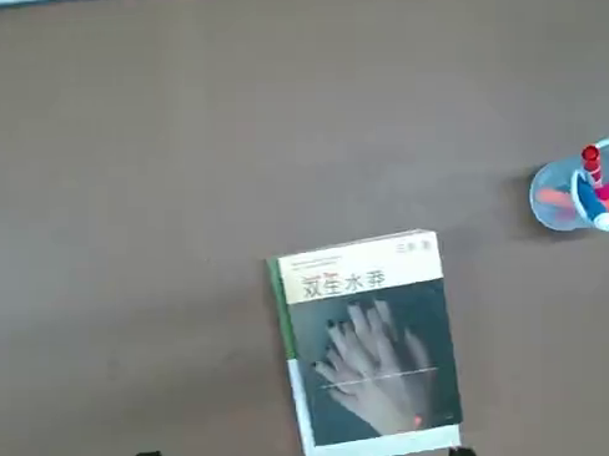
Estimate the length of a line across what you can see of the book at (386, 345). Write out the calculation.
Real size ≈ 17.7 cm
Endpoints: (287, 362), (450, 335)
Size in pixels = √((450 − 287)² + (362 − 335)²) = 165 px
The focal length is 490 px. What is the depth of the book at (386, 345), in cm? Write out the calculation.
Depth = focal length × real size ÷ size in pixels = 490 × 17.7 ÷ 165 = 52.6 cm
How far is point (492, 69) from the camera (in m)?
0.551
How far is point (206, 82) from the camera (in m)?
0.539
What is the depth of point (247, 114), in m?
0.543
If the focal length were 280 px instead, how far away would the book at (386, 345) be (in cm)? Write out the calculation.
Depth = focal length × real size ÷ size in pixels = 280 × 17.7 ÷ 165 = 30.0 cm
